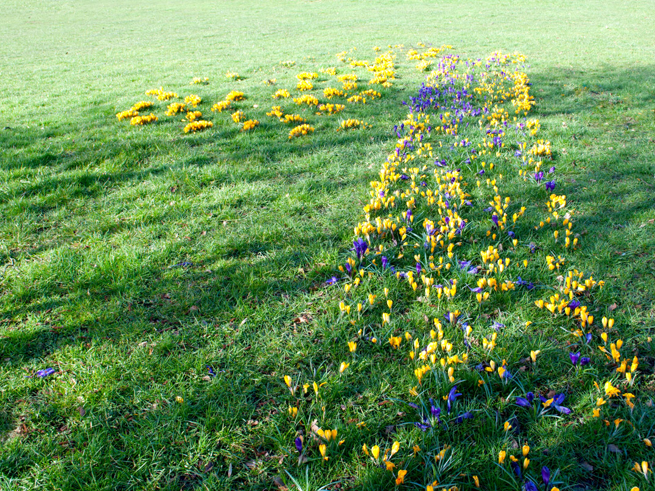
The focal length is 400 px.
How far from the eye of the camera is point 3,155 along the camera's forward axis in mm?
6427

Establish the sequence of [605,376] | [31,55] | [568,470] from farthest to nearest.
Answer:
[31,55], [605,376], [568,470]

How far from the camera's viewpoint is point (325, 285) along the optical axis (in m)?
3.86

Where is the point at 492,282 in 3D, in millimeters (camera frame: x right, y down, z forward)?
(1478, 326, 3548)

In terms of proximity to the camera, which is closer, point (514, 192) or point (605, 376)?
point (605, 376)

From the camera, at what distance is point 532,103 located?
8554 mm

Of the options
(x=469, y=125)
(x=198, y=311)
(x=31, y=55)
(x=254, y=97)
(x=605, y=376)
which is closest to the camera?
(x=605, y=376)

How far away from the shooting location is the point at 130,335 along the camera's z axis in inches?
131

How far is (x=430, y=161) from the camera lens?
6183 mm

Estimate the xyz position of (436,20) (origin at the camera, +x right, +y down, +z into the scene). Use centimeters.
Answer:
(639, -1317, 2339)

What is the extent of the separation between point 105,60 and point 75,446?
1711 centimetres

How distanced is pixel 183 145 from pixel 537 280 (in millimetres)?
5727

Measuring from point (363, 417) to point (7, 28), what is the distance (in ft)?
108

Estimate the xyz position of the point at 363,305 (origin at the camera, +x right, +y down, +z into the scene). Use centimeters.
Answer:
(32, 53, 354)

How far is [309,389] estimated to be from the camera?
2924mm

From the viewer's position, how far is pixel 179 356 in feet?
10.4

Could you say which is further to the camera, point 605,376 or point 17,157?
point 17,157

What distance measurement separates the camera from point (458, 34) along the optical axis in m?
19.0

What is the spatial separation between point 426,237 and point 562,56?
13751 millimetres

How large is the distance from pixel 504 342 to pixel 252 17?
2894 centimetres

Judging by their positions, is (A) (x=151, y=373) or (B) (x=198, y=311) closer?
(A) (x=151, y=373)

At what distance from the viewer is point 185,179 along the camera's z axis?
18.8 feet

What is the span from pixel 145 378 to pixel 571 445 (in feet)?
9.57
